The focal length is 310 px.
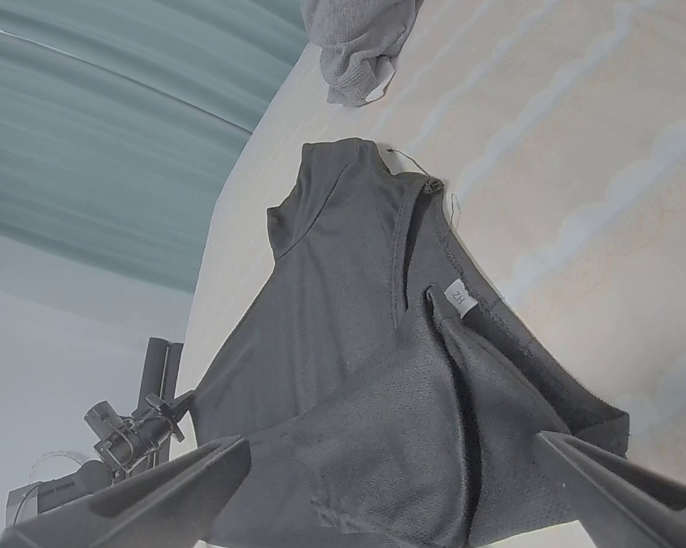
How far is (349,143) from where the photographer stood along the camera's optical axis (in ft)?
1.012

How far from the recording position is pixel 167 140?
5.118ft

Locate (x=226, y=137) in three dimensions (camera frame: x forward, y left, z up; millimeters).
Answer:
(1600, 643, 735)

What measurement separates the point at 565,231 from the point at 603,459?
0.101 metres

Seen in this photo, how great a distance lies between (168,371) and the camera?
2.142 meters

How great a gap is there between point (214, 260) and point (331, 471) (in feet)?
2.841

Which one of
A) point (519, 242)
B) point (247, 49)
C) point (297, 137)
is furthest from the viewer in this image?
point (247, 49)

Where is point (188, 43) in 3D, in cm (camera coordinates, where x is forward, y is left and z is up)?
(117.6, 72.8, 104.2)

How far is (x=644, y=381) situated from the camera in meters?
0.076

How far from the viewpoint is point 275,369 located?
328 millimetres

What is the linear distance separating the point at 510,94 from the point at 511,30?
0.073 metres

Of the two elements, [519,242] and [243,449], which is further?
[519,242]

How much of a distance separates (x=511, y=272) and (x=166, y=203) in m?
2.198

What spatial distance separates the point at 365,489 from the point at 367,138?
308 millimetres

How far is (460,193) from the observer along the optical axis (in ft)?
0.600

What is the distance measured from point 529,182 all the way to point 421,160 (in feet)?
0.328

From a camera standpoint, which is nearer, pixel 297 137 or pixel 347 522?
pixel 347 522

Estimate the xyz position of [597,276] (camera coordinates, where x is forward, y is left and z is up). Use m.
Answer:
(0.102, -0.103, 0.000)

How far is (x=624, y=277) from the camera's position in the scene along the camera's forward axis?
92 millimetres

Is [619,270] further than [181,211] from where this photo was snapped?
No

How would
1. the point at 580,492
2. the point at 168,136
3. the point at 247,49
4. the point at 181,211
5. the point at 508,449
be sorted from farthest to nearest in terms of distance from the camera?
the point at 181,211, the point at 168,136, the point at 247,49, the point at 508,449, the point at 580,492

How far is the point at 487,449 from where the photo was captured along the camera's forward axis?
112 mm

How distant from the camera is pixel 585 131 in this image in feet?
0.394
